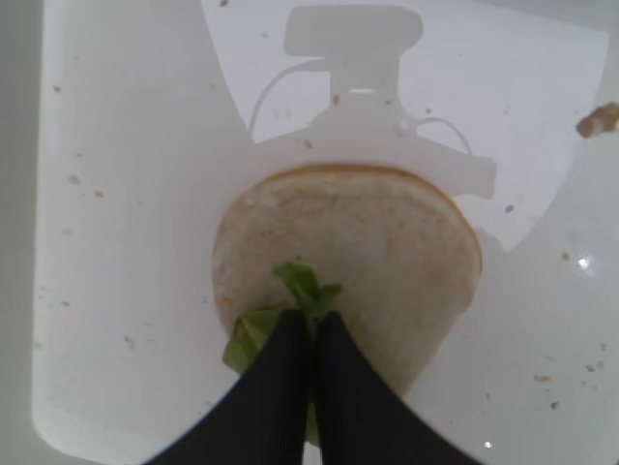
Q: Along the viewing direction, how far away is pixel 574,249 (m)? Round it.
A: 0.16
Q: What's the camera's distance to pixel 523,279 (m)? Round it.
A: 0.16
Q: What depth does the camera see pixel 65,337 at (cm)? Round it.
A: 19
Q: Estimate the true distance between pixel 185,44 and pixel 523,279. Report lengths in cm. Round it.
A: 13
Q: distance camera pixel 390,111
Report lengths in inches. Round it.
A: 6
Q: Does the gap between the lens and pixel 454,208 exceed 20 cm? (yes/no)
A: No.
